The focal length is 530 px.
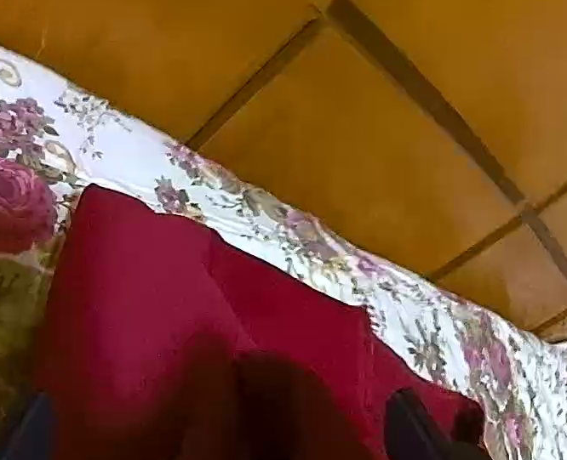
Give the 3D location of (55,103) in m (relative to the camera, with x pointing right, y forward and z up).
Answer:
(-0.130, 0.279, 0.075)

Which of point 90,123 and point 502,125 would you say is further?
point 502,125

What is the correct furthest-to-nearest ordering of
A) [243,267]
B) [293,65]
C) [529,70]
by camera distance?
[529,70] > [293,65] > [243,267]

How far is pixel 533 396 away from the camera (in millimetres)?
692

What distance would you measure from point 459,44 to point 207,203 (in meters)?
0.238

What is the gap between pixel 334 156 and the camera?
1.497ft

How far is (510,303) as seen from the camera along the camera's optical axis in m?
0.782

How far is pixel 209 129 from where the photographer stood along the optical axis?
1.316 feet

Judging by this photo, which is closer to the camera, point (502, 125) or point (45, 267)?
point (45, 267)

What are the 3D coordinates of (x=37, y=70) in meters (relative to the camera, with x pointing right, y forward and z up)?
(-0.147, 0.286, 0.100)

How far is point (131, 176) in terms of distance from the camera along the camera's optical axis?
0.290 metres

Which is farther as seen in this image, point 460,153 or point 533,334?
point 533,334

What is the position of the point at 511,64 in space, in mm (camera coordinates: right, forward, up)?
(200, 413, 144)

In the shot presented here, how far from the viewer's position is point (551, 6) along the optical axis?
37.0 centimetres

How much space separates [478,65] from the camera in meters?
0.408

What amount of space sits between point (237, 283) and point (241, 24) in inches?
7.30

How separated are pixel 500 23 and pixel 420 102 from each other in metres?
0.098

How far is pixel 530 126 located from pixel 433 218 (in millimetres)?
147

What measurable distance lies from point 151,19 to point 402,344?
12.18 inches

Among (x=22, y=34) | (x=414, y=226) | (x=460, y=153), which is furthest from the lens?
(x=414, y=226)

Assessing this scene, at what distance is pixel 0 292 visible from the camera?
176 mm

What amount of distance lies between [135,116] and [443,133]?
0.269m

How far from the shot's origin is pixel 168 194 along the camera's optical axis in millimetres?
304
